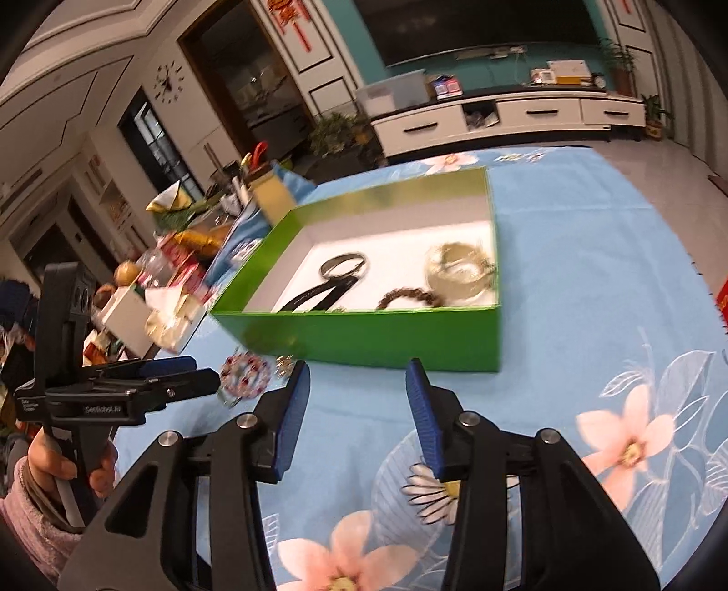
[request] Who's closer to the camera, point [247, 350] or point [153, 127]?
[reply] point [247, 350]
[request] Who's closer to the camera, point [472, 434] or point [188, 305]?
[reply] point [472, 434]
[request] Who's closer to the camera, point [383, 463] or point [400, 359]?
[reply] point [383, 463]
